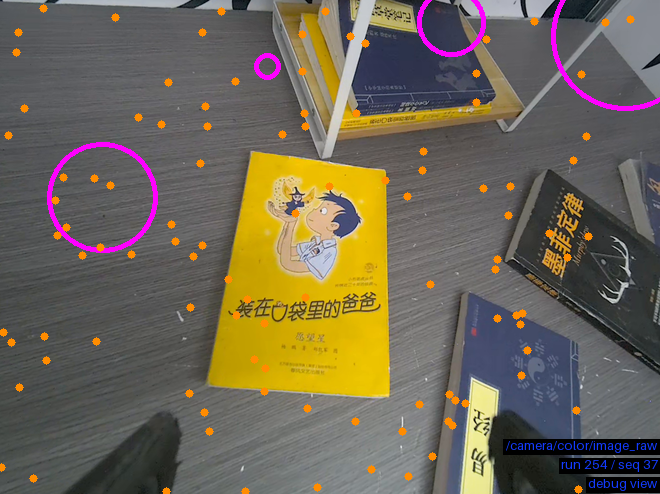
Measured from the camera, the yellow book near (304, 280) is 29.6 cm away.
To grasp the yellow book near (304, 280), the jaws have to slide left.
